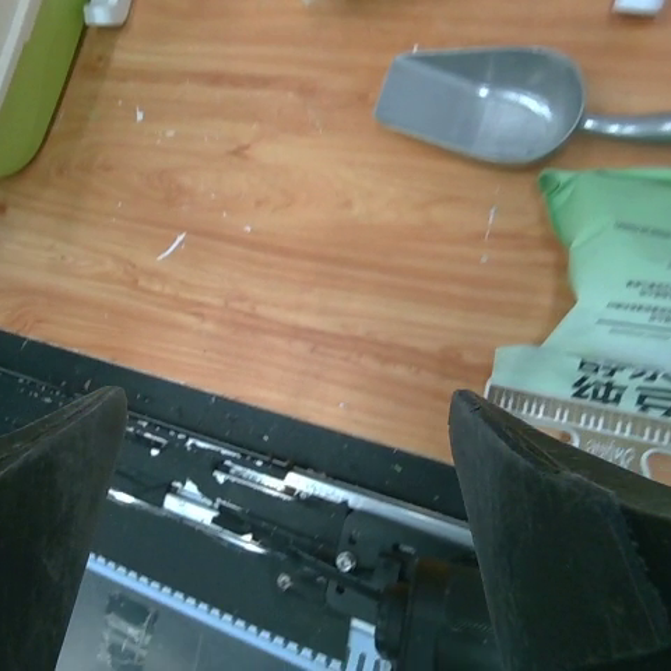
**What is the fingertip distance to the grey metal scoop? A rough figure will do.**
roughly 12 inches

